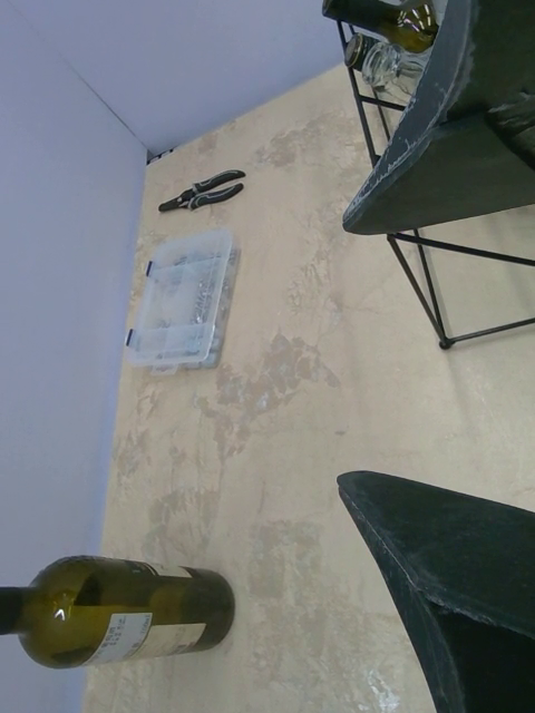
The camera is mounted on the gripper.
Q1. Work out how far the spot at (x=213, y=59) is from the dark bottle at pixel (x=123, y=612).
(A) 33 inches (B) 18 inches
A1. A

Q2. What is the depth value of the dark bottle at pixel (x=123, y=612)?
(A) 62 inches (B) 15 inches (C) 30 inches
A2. B

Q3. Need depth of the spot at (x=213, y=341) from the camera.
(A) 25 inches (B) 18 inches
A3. A

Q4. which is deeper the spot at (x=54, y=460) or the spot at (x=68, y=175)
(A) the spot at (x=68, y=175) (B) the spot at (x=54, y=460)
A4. A

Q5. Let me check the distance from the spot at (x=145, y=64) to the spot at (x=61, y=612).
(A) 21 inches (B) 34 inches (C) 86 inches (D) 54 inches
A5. B

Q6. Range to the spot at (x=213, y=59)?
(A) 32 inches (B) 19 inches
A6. A

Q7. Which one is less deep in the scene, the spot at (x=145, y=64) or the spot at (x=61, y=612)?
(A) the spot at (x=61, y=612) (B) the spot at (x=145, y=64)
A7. A

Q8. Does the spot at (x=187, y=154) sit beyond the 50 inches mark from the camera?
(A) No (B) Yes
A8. A

